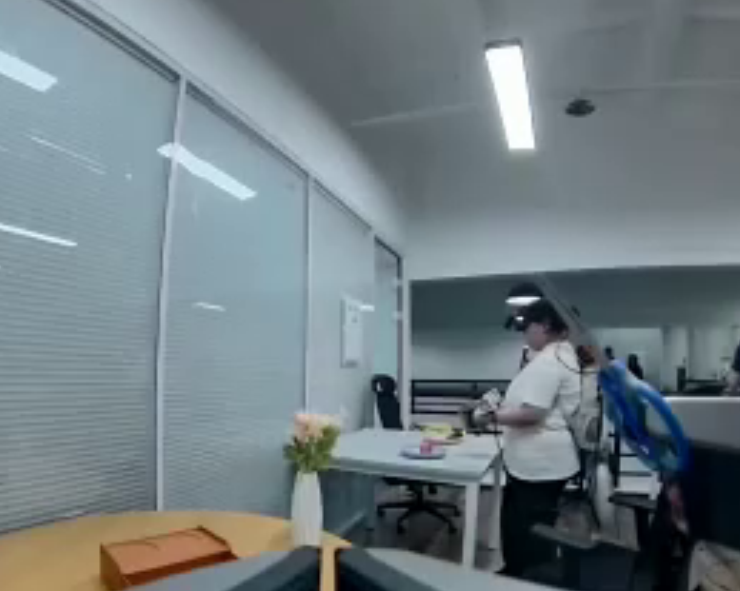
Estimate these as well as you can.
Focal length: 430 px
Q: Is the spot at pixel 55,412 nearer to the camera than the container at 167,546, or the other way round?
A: container at 167,546
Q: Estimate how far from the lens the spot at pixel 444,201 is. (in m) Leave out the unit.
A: 4.627
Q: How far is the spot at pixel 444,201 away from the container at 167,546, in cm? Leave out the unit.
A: 434.5
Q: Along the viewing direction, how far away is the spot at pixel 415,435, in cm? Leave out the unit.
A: 277.4
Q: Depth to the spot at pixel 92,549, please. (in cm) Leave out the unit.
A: 81.2
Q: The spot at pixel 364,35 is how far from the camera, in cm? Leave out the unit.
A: 292.5
